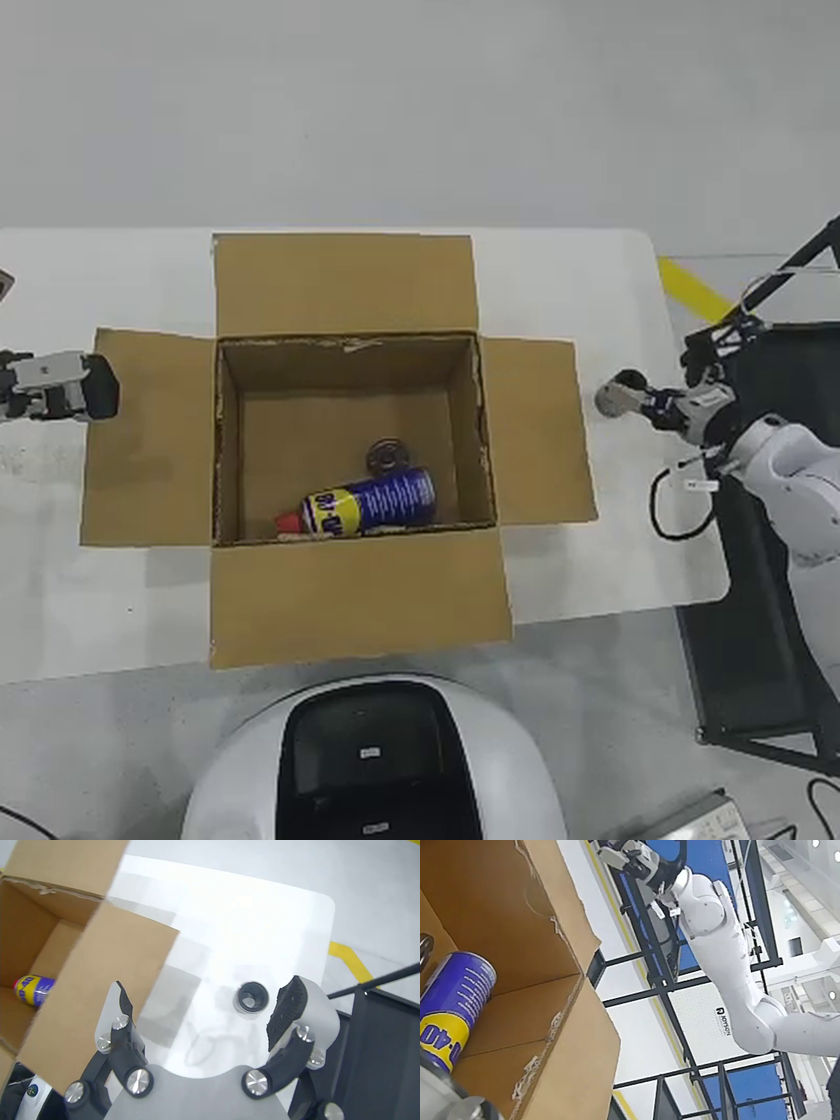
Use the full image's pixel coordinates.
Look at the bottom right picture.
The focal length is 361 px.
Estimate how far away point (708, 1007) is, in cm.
358.7
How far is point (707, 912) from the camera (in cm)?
67.8
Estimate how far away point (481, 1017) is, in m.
0.476
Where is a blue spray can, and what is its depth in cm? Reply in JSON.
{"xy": [450, 1007], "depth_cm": 37.1}
